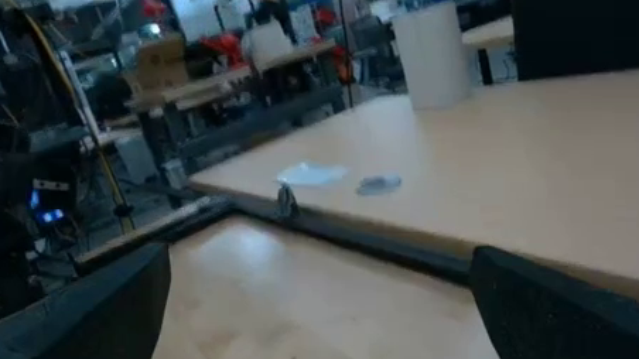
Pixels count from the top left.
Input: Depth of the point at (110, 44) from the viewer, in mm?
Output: Looks like 4085 millimetres.
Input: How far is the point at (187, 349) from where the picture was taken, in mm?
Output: Around 441 millimetres.
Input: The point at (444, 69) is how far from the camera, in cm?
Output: Roughly 105.3 centimetres from the viewpoint.
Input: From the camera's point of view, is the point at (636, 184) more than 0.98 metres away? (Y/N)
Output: N.
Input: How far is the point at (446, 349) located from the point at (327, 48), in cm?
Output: Roughly 230.6 centimetres.
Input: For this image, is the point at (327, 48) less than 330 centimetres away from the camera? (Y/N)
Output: Y.
